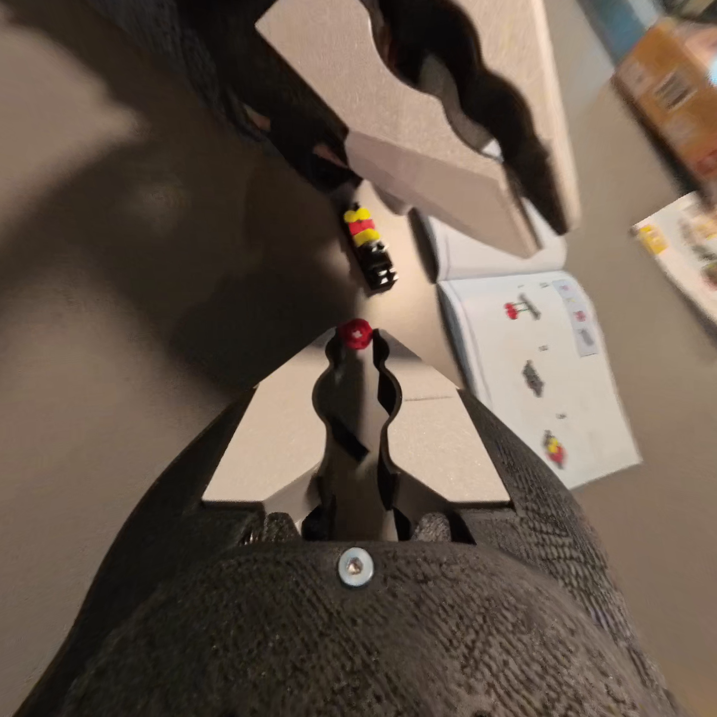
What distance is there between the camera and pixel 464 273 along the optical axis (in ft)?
0.630

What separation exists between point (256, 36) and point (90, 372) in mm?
137

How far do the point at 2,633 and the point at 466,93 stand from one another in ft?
0.737

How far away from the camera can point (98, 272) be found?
0.141 m

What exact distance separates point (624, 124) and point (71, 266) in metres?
0.481

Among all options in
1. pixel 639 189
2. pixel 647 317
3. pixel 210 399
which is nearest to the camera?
pixel 210 399

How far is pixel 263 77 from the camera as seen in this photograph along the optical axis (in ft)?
0.282

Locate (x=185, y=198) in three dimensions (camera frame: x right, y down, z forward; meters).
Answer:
(-0.094, -0.087, 0.163)

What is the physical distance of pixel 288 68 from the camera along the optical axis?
0.278 ft

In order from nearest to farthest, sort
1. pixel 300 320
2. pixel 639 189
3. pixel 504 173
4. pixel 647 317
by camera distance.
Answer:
pixel 504 173
pixel 300 320
pixel 647 317
pixel 639 189

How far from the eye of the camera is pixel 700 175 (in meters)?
0.285

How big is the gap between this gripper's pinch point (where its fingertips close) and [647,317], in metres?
0.237

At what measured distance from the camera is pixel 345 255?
0.588 ft

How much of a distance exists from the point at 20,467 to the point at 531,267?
0.936 feet

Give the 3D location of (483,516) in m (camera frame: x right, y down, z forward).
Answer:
(0.025, 0.032, 0.061)

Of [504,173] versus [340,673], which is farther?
[504,173]

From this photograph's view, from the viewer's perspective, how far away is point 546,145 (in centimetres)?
7.8

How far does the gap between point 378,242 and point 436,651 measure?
167mm

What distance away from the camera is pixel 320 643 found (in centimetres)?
4.2

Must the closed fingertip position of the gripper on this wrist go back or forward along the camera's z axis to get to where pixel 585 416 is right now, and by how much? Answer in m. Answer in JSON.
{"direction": "forward", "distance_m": 0.033}

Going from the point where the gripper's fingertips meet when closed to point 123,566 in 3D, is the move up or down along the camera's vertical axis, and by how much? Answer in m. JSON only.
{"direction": "down", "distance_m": 0.051}

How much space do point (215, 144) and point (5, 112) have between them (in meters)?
0.097

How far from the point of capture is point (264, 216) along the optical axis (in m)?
0.172

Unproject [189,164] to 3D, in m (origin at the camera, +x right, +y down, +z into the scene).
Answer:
(-0.096, -0.110, 0.170)

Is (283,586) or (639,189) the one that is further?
(639,189)

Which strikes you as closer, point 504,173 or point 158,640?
point 158,640

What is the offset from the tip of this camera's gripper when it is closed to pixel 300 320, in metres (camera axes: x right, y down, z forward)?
(-0.031, -0.007, 0.007)
